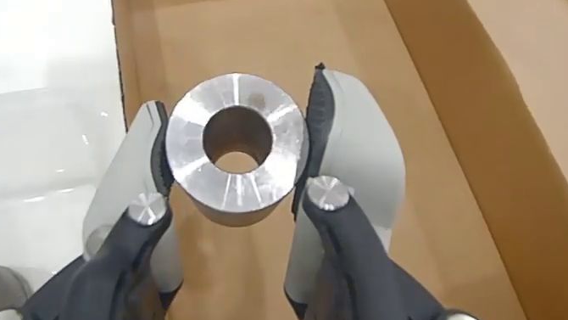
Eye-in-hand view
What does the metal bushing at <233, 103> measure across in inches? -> 1.5
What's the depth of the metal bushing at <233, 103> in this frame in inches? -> 4.5
